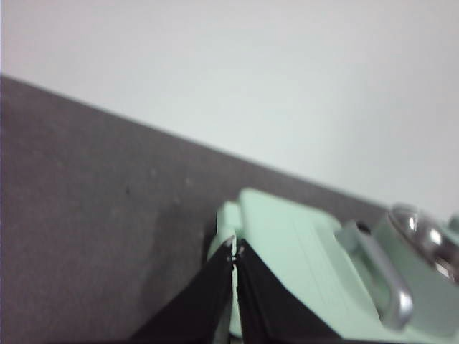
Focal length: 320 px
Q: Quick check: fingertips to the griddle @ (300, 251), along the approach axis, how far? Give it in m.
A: Close to 0.218 m.
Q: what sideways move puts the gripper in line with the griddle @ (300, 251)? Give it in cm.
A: Roughly 7.6 cm right for the griddle @ (300, 251).
